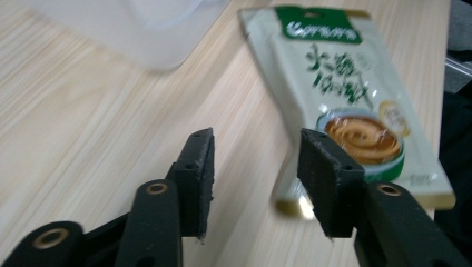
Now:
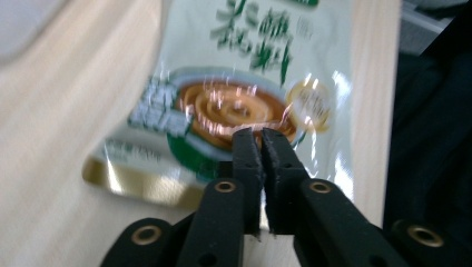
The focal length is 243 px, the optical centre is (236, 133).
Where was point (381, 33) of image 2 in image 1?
[430, 75]
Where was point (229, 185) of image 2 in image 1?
on the gripper
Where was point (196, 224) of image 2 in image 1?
on the gripper
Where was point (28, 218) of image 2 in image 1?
hidden
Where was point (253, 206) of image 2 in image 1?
on the gripper
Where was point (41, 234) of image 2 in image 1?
hidden
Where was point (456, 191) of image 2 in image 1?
out of view
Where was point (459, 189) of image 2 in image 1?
out of view
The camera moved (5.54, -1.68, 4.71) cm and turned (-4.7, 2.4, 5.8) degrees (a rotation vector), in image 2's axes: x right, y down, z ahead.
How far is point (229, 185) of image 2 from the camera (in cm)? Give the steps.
Same point in image 1: it moves with the camera, so can't triangulate
Depth by eye ≈ 7.0 cm
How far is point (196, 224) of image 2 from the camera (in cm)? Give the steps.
Same point in image 1: it moves with the camera, so can't triangulate
Depth by eye ≈ 5.5 cm
